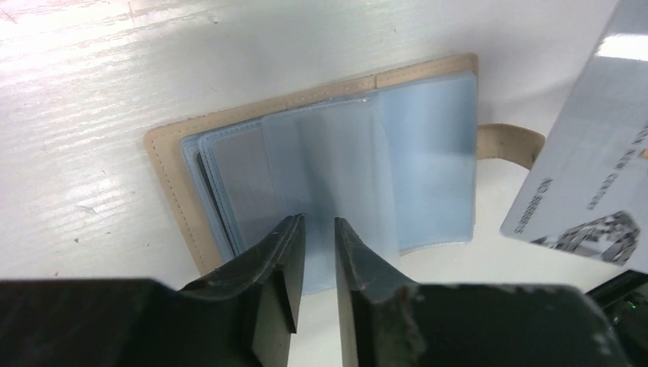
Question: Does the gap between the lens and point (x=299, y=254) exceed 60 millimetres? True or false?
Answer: True

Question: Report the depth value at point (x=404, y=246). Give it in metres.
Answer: 0.182 metres

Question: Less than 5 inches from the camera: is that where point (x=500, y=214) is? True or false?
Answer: False

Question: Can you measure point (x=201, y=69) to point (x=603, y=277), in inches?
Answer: 14.7 inches

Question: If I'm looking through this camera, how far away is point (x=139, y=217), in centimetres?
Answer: 13.7 centimetres

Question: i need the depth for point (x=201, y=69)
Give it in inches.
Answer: 4.9 inches

